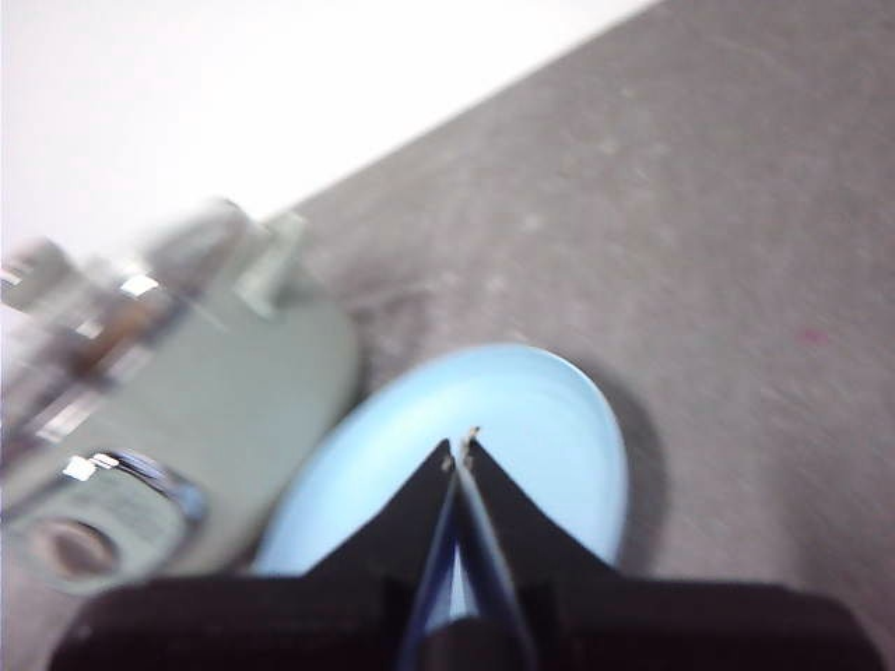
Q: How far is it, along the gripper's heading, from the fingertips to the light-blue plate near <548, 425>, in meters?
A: 0.157 m
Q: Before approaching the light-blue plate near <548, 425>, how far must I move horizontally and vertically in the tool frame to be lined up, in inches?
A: Right 1.8 in, down 3.2 in
